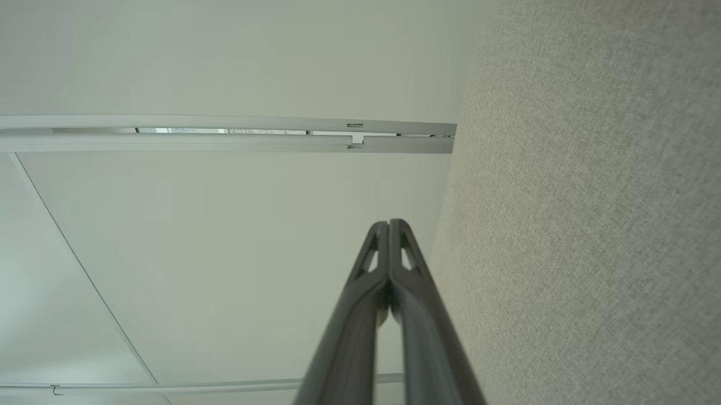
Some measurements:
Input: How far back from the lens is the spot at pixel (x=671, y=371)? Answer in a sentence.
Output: In this image, the depth of the spot at pixel (x=671, y=371) is roughly 4.6 in.
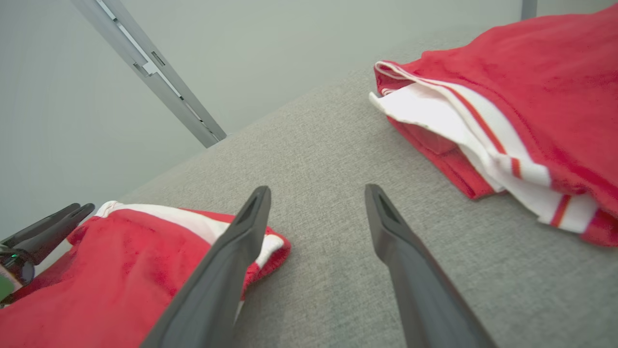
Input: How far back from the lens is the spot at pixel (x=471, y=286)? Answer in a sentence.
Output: In this image, the depth of the spot at pixel (x=471, y=286) is roughly 4.2 in.
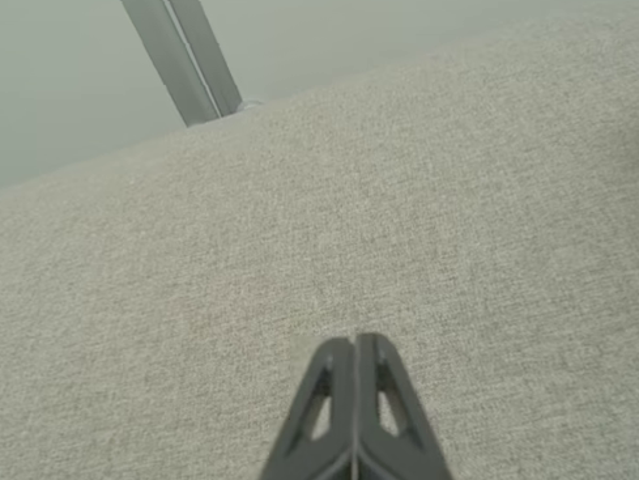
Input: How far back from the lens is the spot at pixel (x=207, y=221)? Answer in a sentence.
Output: In this image, the depth of the spot at pixel (x=207, y=221) is roughly 11.8 in.
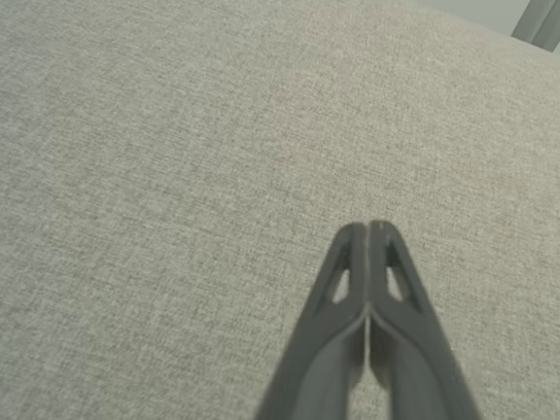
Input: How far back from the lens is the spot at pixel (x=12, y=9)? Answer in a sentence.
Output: In this image, the depth of the spot at pixel (x=12, y=9) is roughly 9.7 in.
